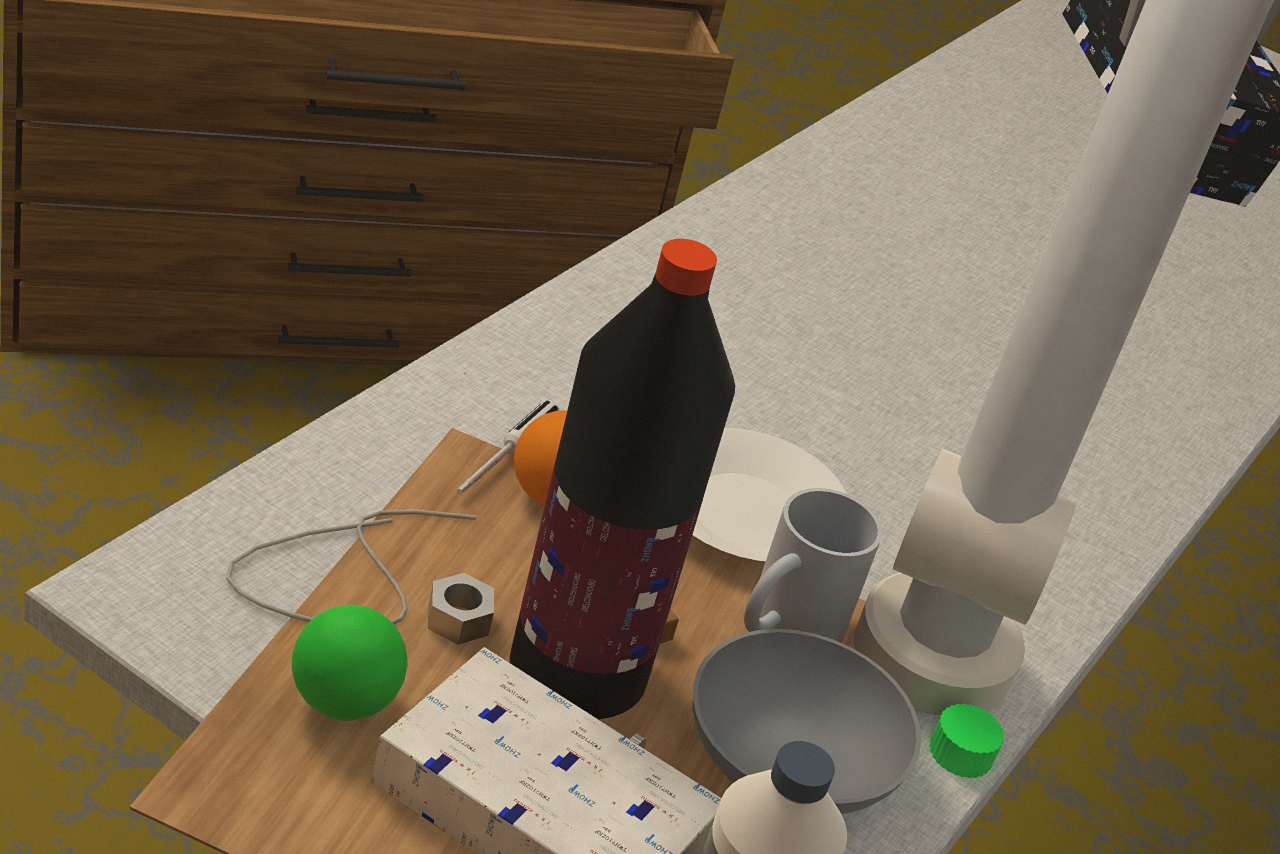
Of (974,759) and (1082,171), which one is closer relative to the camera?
(1082,171)

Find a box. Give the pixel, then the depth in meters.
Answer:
(535, 772), 1.071 meters

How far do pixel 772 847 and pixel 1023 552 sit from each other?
0.956ft

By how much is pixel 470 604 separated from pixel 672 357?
0.275 metres

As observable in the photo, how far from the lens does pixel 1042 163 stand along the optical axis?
6.189 feet

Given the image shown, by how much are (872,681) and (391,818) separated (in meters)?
0.315

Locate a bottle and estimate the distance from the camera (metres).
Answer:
(627, 489), 1.056 metres

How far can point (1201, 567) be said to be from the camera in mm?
2799

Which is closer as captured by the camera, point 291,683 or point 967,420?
point 291,683

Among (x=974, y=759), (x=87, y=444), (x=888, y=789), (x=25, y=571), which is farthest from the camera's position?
(x=87, y=444)

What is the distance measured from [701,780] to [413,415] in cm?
36.9

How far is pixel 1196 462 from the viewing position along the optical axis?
1.530 m

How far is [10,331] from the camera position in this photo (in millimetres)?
2596

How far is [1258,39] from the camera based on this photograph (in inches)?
51.25

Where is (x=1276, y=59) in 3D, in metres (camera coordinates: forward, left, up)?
(2.221, -0.736, 0.425)

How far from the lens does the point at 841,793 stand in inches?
45.48

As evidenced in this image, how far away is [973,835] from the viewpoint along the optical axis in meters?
2.286

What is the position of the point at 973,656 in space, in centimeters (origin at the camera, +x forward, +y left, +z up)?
(123.2, -21.4, -14.7)

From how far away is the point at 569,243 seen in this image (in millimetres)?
2693
